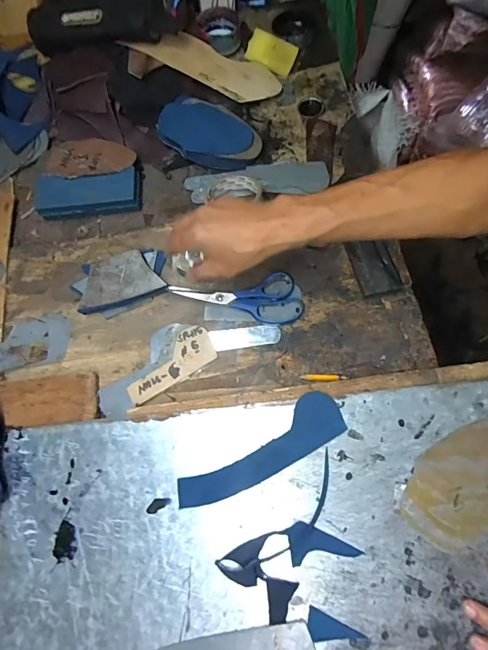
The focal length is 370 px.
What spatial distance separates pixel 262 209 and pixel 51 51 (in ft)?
1.721

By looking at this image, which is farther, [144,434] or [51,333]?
[51,333]

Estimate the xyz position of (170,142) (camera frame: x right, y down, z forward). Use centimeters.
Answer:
(-11.7, -28.8, 57.9)

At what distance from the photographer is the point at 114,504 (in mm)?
416

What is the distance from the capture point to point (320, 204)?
0.363m

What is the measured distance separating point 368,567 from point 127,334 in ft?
1.291

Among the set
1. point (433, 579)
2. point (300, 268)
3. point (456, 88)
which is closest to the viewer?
point (433, 579)

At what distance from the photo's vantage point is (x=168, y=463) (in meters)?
0.424

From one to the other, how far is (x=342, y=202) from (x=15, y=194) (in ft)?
1.768

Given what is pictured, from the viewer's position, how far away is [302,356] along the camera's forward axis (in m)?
0.475

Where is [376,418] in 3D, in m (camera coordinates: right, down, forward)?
(0.149, 0.105, 0.415)

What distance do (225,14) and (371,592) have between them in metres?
0.887

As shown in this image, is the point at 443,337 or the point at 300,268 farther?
the point at 443,337

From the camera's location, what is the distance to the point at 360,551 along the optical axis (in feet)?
1.254

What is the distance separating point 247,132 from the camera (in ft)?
1.942

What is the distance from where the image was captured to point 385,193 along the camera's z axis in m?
0.351

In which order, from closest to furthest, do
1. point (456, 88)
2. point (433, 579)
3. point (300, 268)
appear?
point (433, 579) < point (300, 268) < point (456, 88)

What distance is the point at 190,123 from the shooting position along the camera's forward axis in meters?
0.585

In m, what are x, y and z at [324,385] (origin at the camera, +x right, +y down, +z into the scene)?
(0.096, 0.072, 0.437)

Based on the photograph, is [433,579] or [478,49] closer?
[433,579]

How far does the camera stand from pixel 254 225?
37.4cm

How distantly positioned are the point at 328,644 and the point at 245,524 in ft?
0.435

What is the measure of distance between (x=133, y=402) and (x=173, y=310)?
13.3 cm
